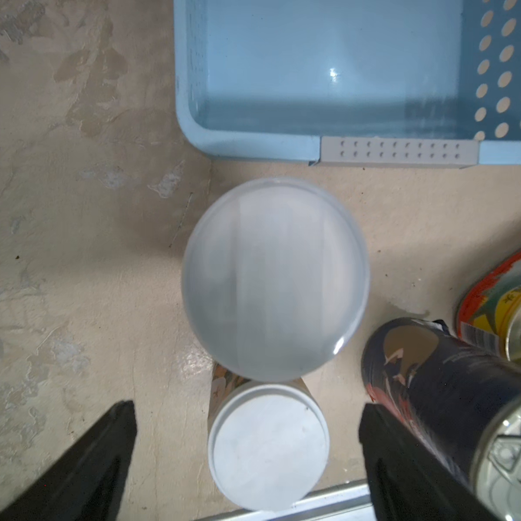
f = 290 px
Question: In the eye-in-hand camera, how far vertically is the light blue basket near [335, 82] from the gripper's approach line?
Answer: Up 9.7 centimetres.

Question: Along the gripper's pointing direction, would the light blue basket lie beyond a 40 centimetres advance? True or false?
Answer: False.

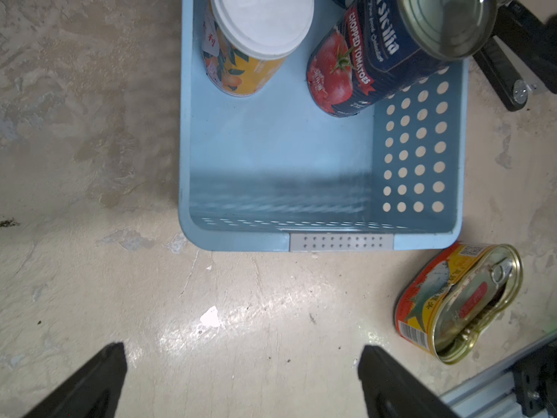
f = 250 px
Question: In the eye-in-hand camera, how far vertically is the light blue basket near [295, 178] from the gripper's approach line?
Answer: Up 1.1 centimetres.

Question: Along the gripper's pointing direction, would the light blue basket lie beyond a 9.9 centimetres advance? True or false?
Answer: True.

